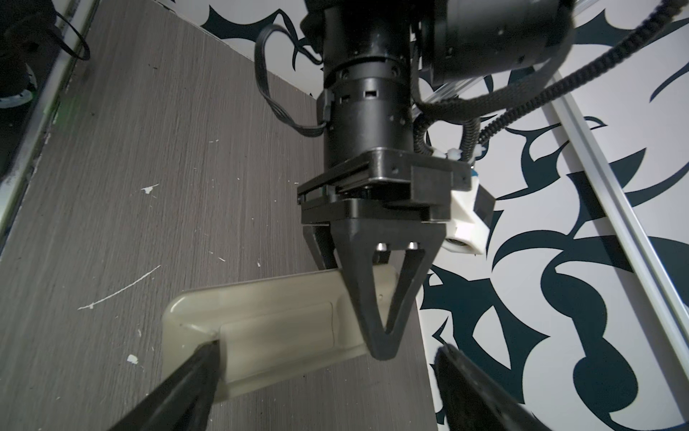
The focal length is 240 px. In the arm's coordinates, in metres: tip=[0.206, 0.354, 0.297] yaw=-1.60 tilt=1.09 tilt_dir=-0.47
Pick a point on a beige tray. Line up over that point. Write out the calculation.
Beige tray: pixel (268, 324)
Where the gripper would land: (282, 355)
Gap right in the picture ≈ -0.009 m
Gap up in the picture ≈ 0.012 m
Picture right, in the arm's axes = (cos(yaw), sin(yaw)) = (cos(-1.60), sin(-1.60)) = (-0.029, -1.000)
Picture up, in the arm's axes = (-sin(yaw), cos(yaw)) = (1.000, -0.029)
Move = gap right × picture right + gap up × picture up = -0.009 × (-0.029, -1.000) + 0.012 × (1.000, -0.029) = (0.012, 0.009) m
Goal = tip + move = (0.206, 0.354) + (0.012, 0.009) = (0.218, 0.363) m
Distance to move = √(0.012² + 0.009²) = 0.015 m
Already lined up (within 0.02 m)? 0.015 < 0.02, so yes
